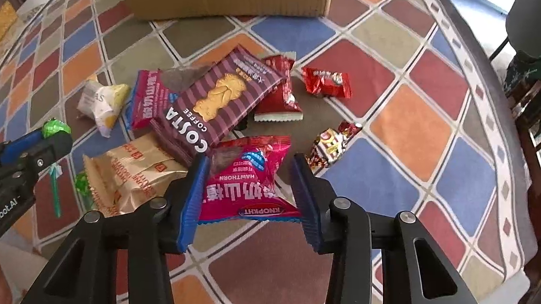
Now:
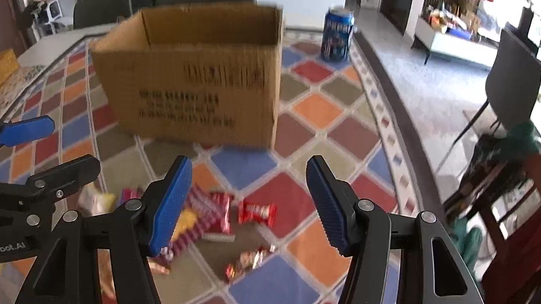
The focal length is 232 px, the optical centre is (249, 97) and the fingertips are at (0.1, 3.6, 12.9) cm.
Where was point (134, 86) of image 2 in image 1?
out of view
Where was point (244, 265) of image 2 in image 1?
[326, 150]
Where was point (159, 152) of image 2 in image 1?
[184, 31]
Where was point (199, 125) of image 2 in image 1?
out of view
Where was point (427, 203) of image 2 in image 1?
[493, 95]
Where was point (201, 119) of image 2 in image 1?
out of view
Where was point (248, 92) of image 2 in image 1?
out of view
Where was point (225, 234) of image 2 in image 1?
[290, 110]
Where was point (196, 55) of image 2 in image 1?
out of view
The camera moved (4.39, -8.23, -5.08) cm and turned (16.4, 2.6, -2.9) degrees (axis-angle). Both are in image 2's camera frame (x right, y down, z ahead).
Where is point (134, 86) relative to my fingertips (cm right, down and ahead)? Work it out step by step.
Match in image 1: out of view, so can't triangulate
Depth by eye ≈ 25.0 cm
Right of the camera ≈ -13.6 cm
Down from the camera ≈ -1.3 cm
Offset = (right, down, depth) - fingertips = (-13.6, -1.3, 25.0) - (0.1, 3.6, 12.9) = (-13.7, -4.9, 12.1) cm
Would closing now pinch that exact spot? no
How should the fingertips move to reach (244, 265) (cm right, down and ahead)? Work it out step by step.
Match in image 1: (326, 150)
Lens distortion: large, but it mostly cancels out here
Without the rotation = (326, 150) rotated by (-16.4, -2.6, 2.9) degrees = (318, 230)
Shift in x = 318 - 244 = 74 px
Pixels from centre = 318 - 249 = 69 px
Depth = (focal length · move right - pixels from centre · move ahead) / shift = (232 · 4.39 - 69 · (-5.08)) / 74 = (1018.48 - (-350.52)) / 74 = 1369 / 74 = 18.5 cm
Right of the camera ≈ -0.5 cm
Down from the camera ≈ 16.7 cm
Offset = (right, down, depth) - fingertips = (-0.5, 16.7, 18.5) - (0.1, 3.6, 12.9) = (-0.6, 13.1, 5.6) cm
Would closing now pinch that exact spot? no
